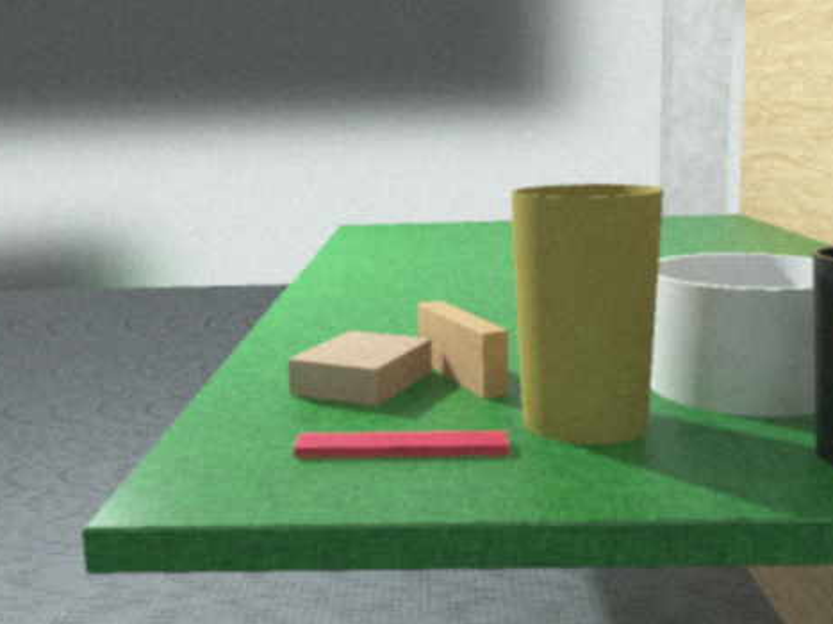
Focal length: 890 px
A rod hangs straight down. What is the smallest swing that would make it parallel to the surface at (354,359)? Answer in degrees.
88 deg
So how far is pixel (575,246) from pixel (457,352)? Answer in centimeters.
20.6 centimeters
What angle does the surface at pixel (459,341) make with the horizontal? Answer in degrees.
90 deg
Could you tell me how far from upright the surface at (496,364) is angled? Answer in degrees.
0 deg
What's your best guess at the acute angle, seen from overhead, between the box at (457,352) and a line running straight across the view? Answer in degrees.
67 deg
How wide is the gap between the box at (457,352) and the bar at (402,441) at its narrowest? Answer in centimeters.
9.5 centimeters
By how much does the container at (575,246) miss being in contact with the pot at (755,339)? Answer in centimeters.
3.3 centimeters
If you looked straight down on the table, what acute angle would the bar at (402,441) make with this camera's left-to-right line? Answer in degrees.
2 deg
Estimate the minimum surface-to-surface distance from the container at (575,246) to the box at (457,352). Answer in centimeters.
3.6 centimeters
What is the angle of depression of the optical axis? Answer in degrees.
13 deg
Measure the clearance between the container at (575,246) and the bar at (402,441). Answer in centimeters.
2.6 centimeters
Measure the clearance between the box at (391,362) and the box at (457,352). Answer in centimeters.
0.5 centimeters
